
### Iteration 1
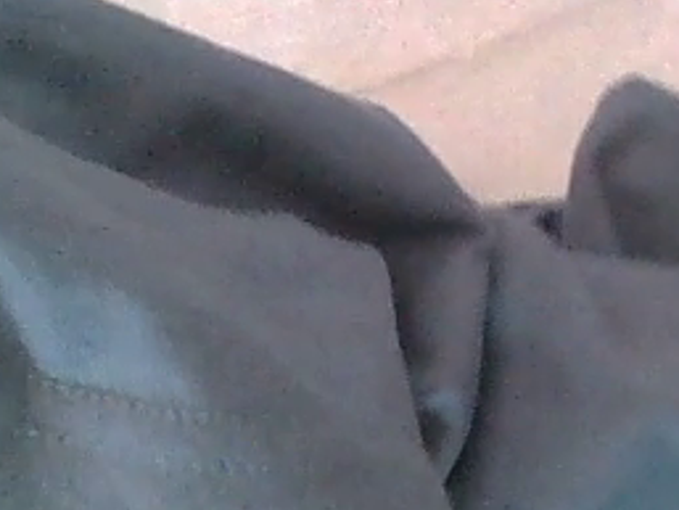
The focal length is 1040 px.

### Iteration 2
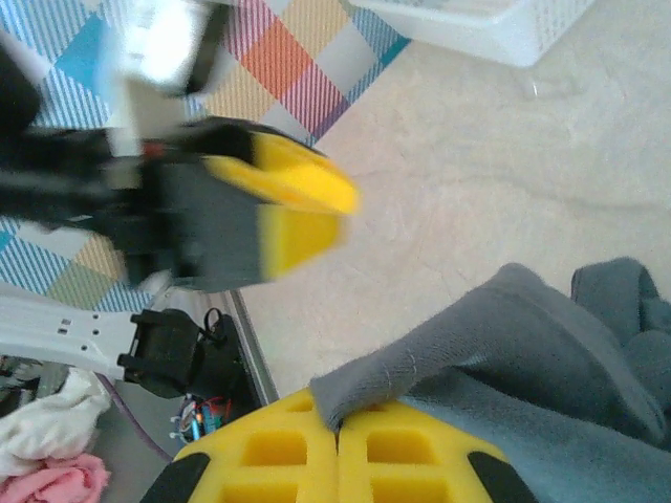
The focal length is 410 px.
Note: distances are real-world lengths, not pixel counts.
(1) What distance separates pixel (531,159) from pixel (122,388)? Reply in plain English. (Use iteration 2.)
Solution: Just about 70.2 centimeters.
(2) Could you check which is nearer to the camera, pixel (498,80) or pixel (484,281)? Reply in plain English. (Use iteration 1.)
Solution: Pixel (484,281) is nearer.
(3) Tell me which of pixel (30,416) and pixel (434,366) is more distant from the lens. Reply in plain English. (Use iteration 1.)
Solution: Pixel (434,366) lies farther out.
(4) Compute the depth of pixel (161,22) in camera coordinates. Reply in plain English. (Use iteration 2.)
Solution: Approximately 16.2 centimeters.
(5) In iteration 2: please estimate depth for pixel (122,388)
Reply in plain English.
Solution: Roughly 69.4 centimeters from the viewpoint.
